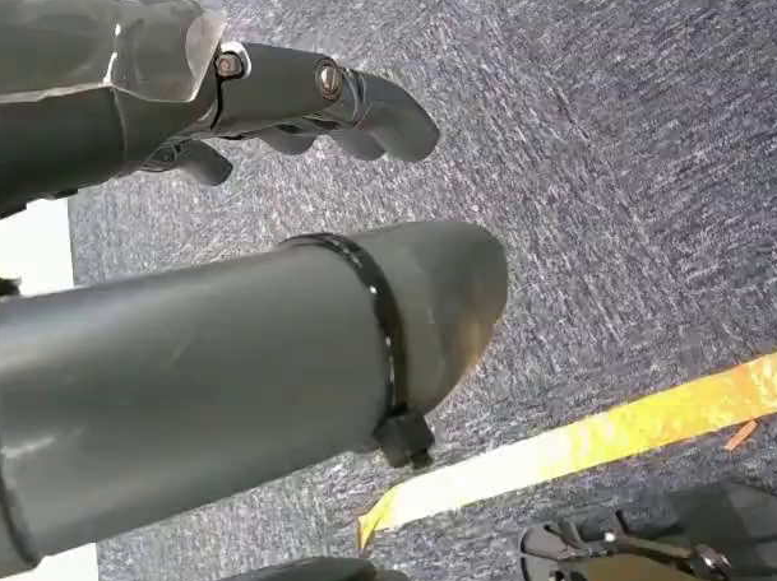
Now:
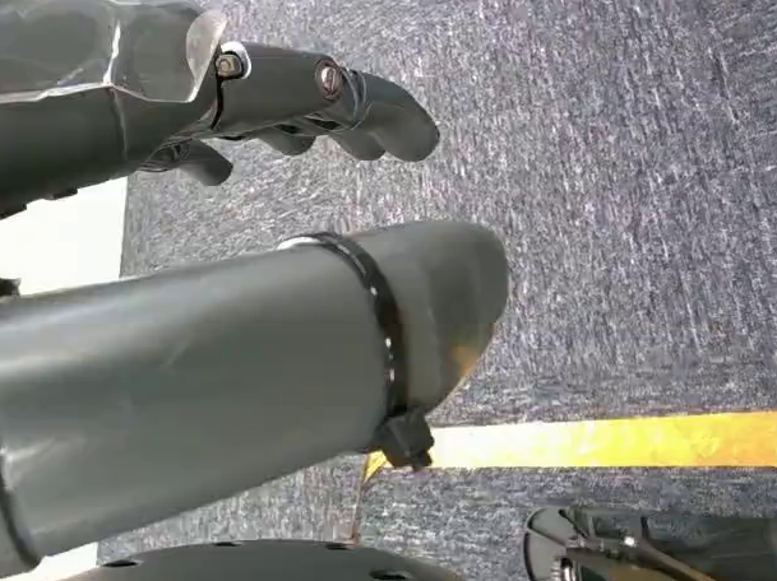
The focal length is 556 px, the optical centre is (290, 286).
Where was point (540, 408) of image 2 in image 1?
[502, 432]
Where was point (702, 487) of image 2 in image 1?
[660, 468]
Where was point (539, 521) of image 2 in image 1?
[529, 543]
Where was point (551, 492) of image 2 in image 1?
[534, 511]
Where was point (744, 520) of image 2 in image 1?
[703, 488]
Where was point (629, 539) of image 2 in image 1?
[609, 535]
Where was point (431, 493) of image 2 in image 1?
[426, 544]
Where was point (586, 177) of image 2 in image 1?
[483, 213]
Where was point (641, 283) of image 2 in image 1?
[554, 294]
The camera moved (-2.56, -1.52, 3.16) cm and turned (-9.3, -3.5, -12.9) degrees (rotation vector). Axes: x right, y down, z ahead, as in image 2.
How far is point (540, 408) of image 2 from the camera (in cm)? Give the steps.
Match in image 1: (502, 432)
Lens distortion: small
Corrected for the turn = (502, 432) rotated by (9.3, 3.5, 12.9) degrees = (505, 388)
Parallax in x = 505 - 540 = -35 px
Pixels from centre = 505 - 290 = 215 px
Depth = (focal length · move right - pixels from centre · move ahead) / parallax = (556 · (-2.56) - 215 · 3.16) / (-35) = (-1423.36 - 679.4) / (-35) = -2102.76 / (-35) = 60.1 cm
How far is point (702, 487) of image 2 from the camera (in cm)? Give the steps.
Match in image 1: (660, 468)
Lens distortion: small
Corrected for the turn = (660, 468) rotated by (9.3, 3.5, 12.9) degrees = (650, 458)
Parallax in x = 650 - 702 = -52 px
Pixels from centre = 650 - 290 = 360 px
Depth = (focal length · move right - pixels from centre · move ahead) / parallax = (556 · (-2.56) - 360 · 3.16) / (-52) = (-1423.36 - 1137.6) / (-52) = -2560.96 / (-52) = 49.2 cm
